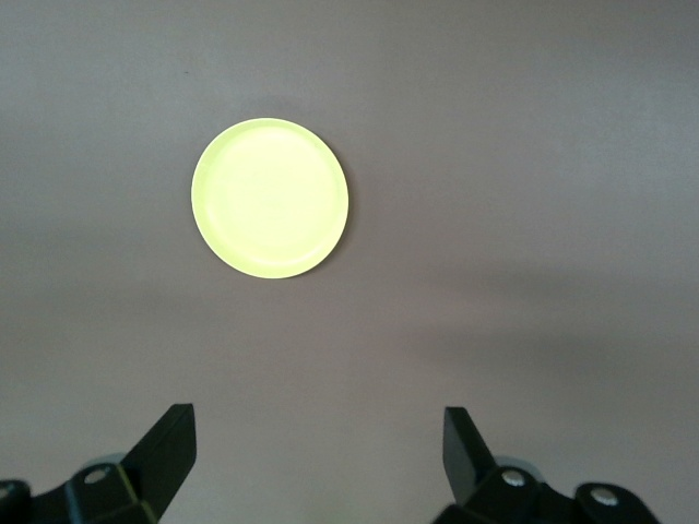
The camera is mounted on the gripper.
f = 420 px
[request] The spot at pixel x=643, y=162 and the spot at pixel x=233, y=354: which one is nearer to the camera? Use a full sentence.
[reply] Between the spot at pixel x=643, y=162 and the spot at pixel x=233, y=354, the one that comes first in depth is the spot at pixel x=643, y=162.
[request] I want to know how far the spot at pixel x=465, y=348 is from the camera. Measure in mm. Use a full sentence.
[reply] Along the camera's viewing axis, the spot at pixel x=465, y=348 is 532 mm out.
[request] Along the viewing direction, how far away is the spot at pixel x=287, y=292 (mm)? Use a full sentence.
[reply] The spot at pixel x=287, y=292 is at a depth of 532 mm.
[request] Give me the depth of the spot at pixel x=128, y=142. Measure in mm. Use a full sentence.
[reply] Judging by eye, the spot at pixel x=128, y=142 is 504 mm from the camera.
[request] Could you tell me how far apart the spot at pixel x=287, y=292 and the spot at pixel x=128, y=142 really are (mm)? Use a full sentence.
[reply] The distance separating the spot at pixel x=287, y=292 and the spot at pixel x=128, y=142 is roughly 263 mm.
